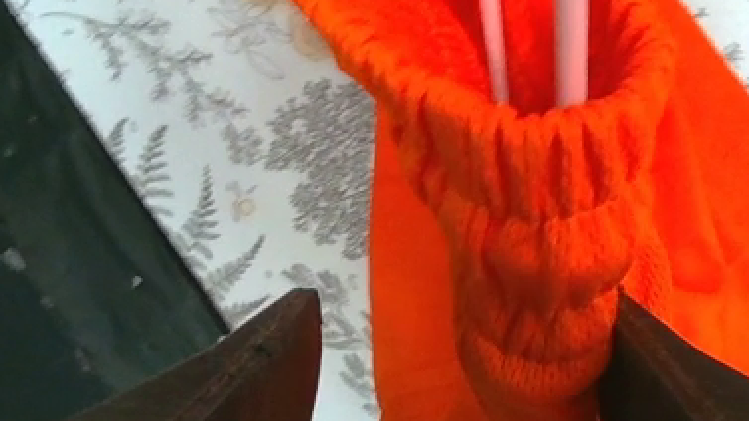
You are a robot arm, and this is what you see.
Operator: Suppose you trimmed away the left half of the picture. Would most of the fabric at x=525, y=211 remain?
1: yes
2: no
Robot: 1
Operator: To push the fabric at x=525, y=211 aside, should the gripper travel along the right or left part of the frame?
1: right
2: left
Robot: 1
